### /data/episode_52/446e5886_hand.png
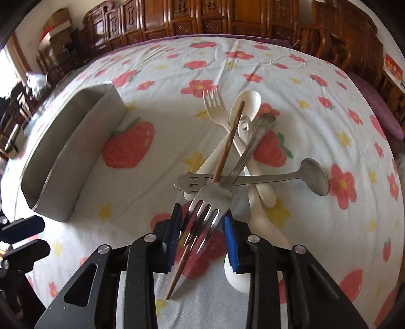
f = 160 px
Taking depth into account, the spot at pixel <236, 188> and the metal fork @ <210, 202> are 1.6 inches apart.
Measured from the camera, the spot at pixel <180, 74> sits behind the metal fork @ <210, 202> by 5.6 inches.
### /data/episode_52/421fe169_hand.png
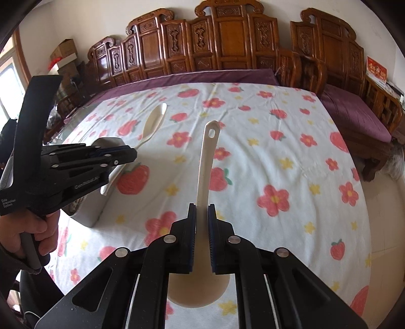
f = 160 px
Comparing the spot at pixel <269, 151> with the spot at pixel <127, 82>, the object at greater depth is the spot at pixel <127, 82>.
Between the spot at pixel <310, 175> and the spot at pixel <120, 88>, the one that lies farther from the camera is the spot at pixel <120, 88>.
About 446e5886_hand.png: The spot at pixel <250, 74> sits 9.2 inches from the camera.
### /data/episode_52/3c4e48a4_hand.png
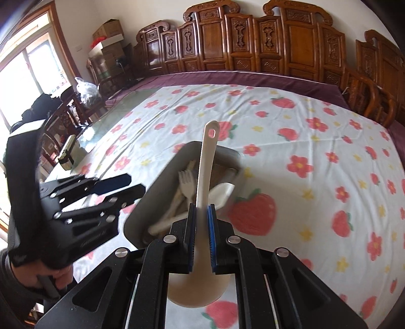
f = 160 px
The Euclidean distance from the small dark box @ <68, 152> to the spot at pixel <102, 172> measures 10.5 inches.
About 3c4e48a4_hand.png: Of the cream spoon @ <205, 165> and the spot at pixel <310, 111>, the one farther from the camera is the spot at pixel <310, 111>.
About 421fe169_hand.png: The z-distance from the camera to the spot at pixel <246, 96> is 17.6 inches.
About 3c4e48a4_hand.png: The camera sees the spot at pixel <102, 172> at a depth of 15.2 inches.
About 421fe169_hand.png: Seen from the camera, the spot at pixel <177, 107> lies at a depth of 18.0 inches.
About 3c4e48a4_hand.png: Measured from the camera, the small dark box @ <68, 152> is 17.8 inches away.
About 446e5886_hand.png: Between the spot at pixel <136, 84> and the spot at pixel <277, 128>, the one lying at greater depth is the spot at pixel <136, 84>.
